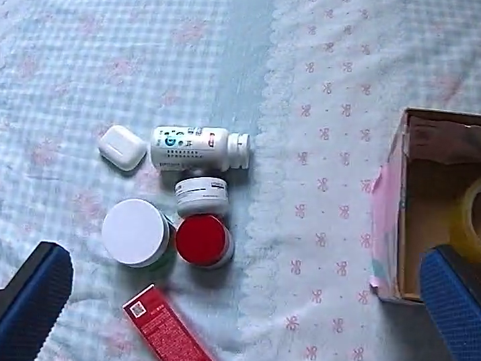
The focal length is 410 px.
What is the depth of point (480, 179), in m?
0.38
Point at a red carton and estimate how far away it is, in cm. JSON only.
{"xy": [165, 331], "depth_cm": 36.2}
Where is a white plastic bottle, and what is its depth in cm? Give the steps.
Location: (220, 149)
Opposite edges: (151, 147), (249, 149)
Span in the image = sqrt((249 - 151)^2 + (149 - 147)^2) = 98 px
Physical span ≈ 10.7 cm
Distance from the camera = focal length * physical span / span in the image = 410 * 10.7 / 98 = 44.8 cm
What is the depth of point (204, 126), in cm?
49.8
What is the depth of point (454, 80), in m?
0.47
